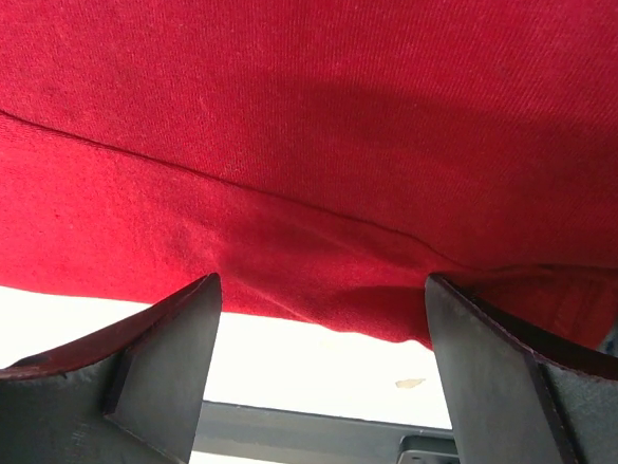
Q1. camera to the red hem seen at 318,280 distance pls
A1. 15 cm

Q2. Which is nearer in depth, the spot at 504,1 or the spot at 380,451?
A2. the spot at 504,1

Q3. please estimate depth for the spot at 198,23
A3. 9 cm

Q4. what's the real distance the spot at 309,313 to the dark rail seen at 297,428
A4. 17 cm

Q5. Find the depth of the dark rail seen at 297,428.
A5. 29 cm

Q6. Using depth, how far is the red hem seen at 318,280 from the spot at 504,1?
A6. 10 cm

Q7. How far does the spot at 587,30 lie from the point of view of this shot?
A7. 8 cm

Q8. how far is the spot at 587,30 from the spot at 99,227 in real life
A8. 15 cm

